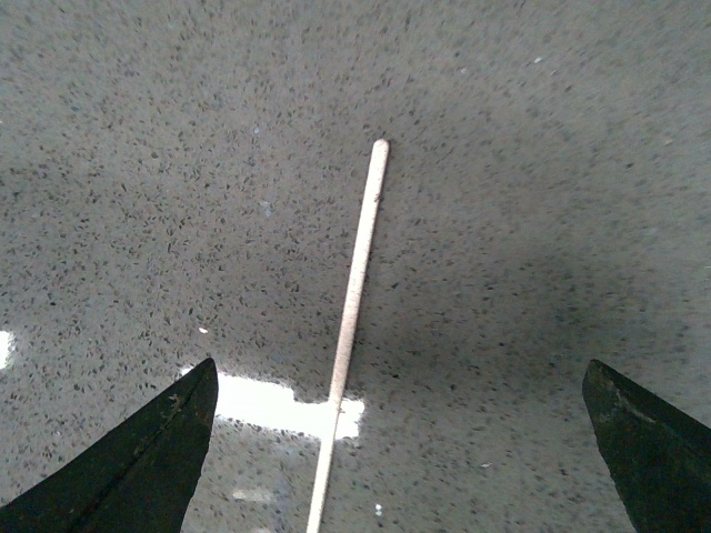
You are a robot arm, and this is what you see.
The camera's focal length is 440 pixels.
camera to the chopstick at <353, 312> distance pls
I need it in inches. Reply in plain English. The chopstick at <353, 312> appears at a camera distance of 8.0in.
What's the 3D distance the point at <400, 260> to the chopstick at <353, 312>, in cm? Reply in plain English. The real-world distance between the point at <400, 260> and the chopstick at <353, 312> is approximately 3.3cm.
